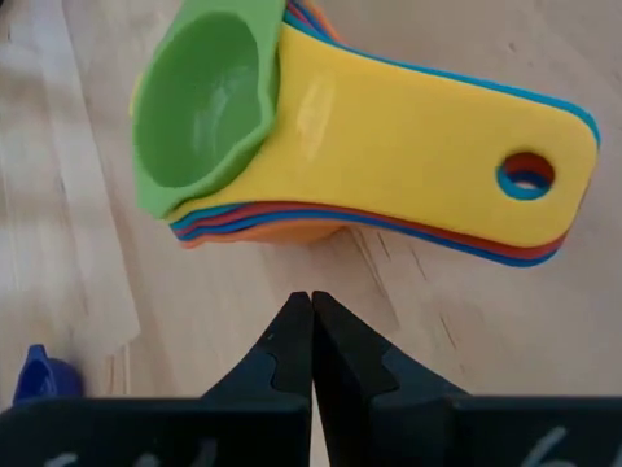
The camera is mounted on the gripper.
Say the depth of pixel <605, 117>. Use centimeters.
13.3
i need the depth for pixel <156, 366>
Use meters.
0.224
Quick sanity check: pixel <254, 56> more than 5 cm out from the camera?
yes
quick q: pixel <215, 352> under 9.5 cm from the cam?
no
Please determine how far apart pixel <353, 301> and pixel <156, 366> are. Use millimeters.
124
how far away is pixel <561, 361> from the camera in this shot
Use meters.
0.131
